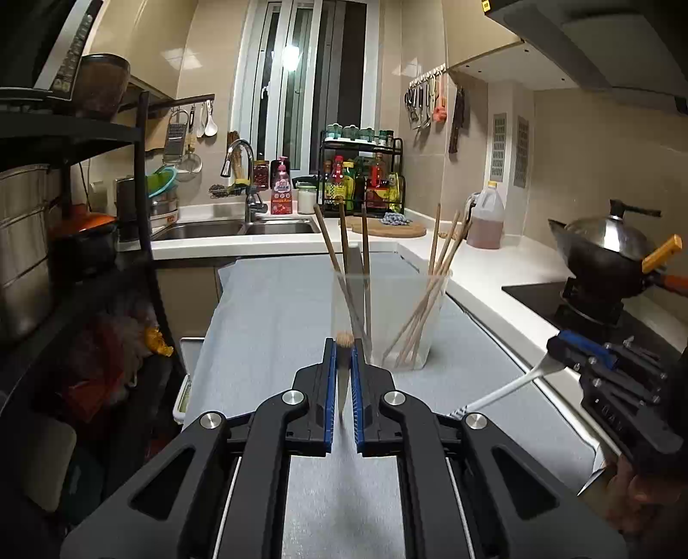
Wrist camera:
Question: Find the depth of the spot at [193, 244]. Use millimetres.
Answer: The spot at [193, 244] sits about 724 mm away.

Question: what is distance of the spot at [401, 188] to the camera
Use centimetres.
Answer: Close to 120.0 cm.

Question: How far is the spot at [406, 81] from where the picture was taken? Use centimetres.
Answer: About 105.4 cm from the camera.

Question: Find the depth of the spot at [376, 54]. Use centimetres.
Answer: About 108.5 cm.

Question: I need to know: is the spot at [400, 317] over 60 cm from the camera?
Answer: no

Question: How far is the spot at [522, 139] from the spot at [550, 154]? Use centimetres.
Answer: Best guess: 13.0 cm.

